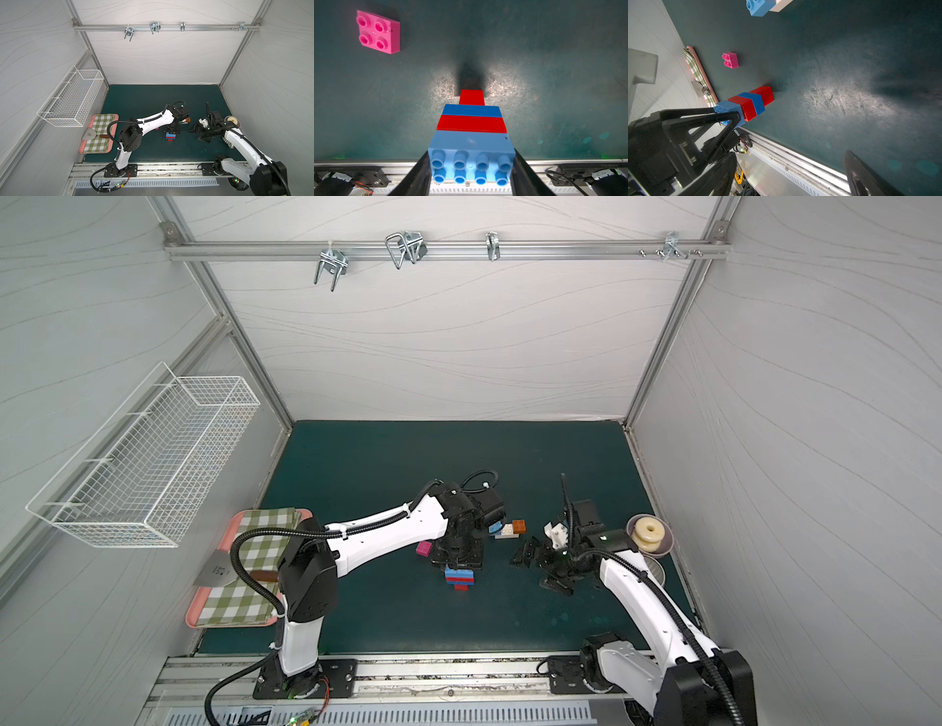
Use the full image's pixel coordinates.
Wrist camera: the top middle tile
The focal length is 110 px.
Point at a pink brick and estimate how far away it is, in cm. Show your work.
Location: (379, 32)
Edge pixels: (372, 48), (382, 16)
Apparent size = sqrt((382 - 372)**2 + (48 - 16)**2) = 34 px
Physical size ~ 3.5 cm
Depth = focal length * physical size / apparent size = 110 * 3.5 / 34 = 11.3 cm
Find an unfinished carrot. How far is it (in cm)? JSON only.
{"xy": [472, 123], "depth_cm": 8.9}
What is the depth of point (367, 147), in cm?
22.5
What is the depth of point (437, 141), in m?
0.07
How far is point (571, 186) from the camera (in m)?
0.26
